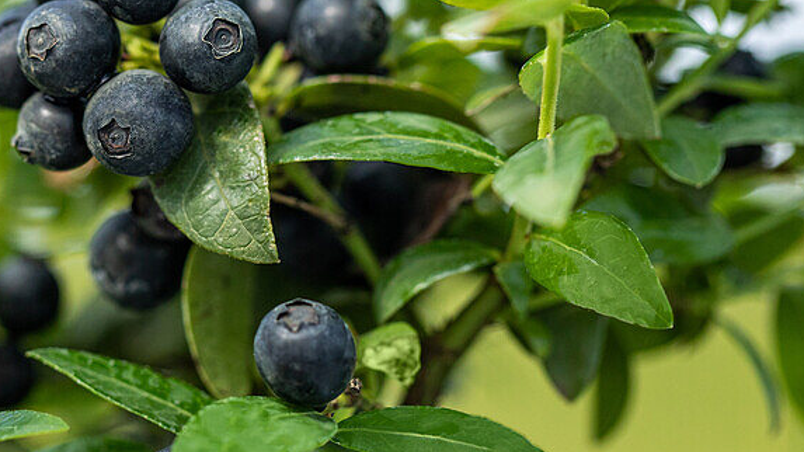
Distance between the glossy leaf @ (448, 442) and the blueberry @ (305, 353) please
[cm] Just the number.
Answer: 2.1
How much is the width of the blueberry @ (305, 353), in cm? Just the number.
Answer: 1.4
What's the distance from my viewpoint to the blueberry @ (305, 353), in cm? Just the number.
Answer: 18.3
